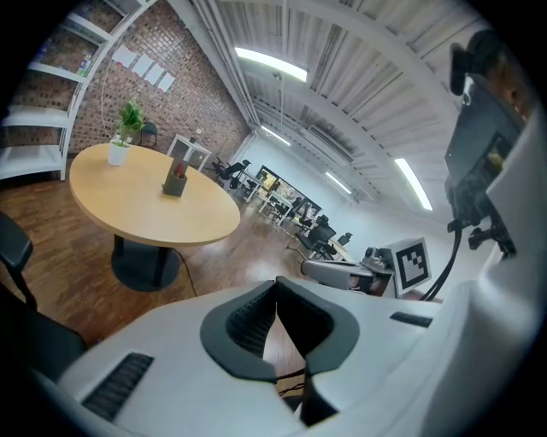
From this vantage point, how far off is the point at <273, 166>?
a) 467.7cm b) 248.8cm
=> a) 467.7cm
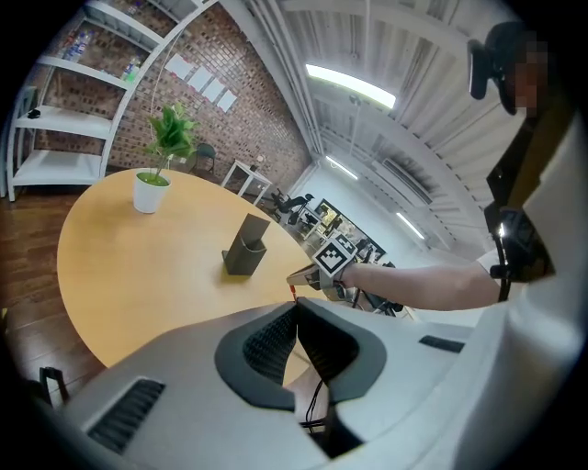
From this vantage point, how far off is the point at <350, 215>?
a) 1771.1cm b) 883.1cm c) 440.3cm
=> c) 440.3cm
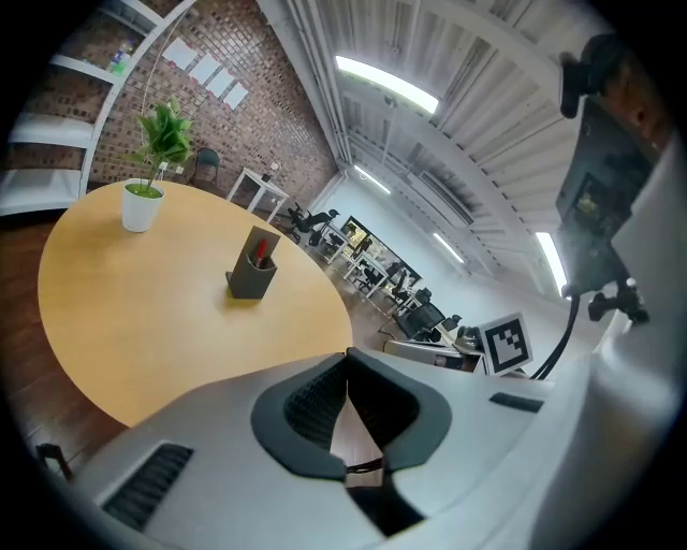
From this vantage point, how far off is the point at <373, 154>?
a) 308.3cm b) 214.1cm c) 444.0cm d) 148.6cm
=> a) 308.3cm
